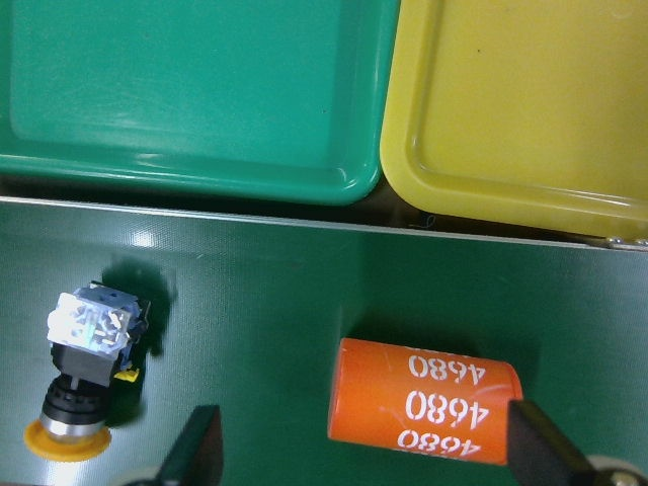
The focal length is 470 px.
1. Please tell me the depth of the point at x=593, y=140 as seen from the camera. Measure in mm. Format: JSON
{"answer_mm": 288}
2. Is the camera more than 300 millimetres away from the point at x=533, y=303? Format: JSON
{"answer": false}
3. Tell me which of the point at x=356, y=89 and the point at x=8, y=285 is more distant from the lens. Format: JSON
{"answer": "point at x=356, y=89"}
